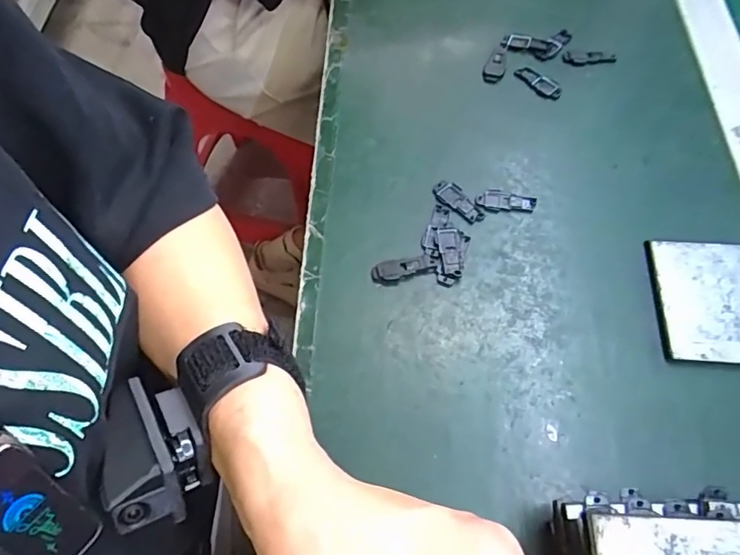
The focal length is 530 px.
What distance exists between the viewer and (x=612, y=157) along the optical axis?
14.80 inches

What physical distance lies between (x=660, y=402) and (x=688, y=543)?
0.100 metres

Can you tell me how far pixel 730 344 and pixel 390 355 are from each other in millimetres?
198

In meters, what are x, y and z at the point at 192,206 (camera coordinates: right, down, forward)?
(-0.098, -0.039, 0.296)

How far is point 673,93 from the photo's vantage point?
0.414 metres

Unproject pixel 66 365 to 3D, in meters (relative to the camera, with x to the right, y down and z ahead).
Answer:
(-0.114, 0.033, 0.200)

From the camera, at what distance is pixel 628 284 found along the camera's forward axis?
335 mm

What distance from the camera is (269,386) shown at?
223 mm

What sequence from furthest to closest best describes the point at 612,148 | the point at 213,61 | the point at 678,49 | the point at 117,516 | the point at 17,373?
the point at 213,61 > the point at 678,49 > the point at 612,148 > the point at 117,516 > the point at 17,373

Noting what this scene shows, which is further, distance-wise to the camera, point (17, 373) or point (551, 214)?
point (551, 214)

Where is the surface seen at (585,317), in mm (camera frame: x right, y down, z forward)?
(132, 25, 327)

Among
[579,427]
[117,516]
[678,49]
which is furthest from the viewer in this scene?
[678,49]

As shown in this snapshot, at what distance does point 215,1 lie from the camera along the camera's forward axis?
67.9 centimetres

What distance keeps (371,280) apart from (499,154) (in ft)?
0.455

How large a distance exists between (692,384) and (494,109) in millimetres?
236

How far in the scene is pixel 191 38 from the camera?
27.04 inches

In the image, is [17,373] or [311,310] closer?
[17,373]

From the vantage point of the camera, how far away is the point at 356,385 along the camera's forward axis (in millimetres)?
312

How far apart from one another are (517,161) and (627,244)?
0.094 m

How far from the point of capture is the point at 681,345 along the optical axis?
312 millimetres

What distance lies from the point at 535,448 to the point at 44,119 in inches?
11.11

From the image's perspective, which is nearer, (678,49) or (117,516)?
(117,516)

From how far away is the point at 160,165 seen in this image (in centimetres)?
28.8
